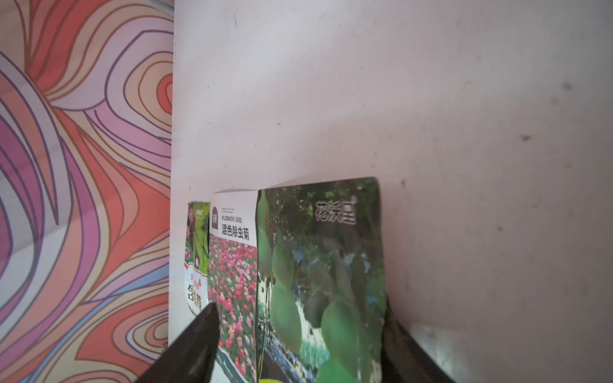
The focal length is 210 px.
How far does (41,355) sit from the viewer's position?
38.1 cm

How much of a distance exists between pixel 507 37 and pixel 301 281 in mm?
133

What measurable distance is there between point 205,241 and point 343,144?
0.737 ft

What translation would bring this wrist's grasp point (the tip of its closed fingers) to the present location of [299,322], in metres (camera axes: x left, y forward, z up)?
(-0.001, 0.039, -0.026)

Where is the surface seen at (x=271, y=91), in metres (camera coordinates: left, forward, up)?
(0.019, 0.167, 0.073)

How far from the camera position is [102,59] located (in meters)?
0.422

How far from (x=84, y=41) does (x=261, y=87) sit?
1.559 feet

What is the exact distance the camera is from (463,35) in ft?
0.247

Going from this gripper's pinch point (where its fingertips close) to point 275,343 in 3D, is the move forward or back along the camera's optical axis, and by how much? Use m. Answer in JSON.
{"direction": "forward", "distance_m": 0.058}

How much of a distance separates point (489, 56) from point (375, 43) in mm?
47

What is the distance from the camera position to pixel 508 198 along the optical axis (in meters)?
0.066

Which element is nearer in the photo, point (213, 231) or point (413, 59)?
point (413, 59)

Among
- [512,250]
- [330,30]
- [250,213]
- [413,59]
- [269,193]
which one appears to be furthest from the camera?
[250,213]

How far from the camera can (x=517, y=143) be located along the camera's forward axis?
0.065 m

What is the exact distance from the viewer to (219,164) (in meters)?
0.246

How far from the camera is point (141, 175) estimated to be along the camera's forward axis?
0.465m

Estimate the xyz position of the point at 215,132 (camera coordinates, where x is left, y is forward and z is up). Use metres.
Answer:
(0.097, 0.257, 0.066)

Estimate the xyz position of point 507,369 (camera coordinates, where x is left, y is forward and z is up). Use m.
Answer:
(-0.063, 0.064, -0.050)

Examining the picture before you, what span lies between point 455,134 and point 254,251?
0.500 feet

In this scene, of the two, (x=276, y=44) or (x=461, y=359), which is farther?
(x=276, y=44)

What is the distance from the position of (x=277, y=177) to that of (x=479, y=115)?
4.57 inches

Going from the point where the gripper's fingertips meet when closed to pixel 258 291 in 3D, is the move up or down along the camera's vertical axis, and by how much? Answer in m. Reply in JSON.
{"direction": "down", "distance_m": 0.025}

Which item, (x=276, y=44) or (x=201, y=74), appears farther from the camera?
(x=201, y=74)

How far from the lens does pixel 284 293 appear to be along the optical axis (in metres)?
0.146

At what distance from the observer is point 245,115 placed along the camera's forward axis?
19.9cm

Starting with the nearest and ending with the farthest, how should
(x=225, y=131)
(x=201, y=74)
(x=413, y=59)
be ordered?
(x=413, y=59) → (x=225, y=131) → (x=201, y=74)

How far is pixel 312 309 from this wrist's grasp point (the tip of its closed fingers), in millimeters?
34
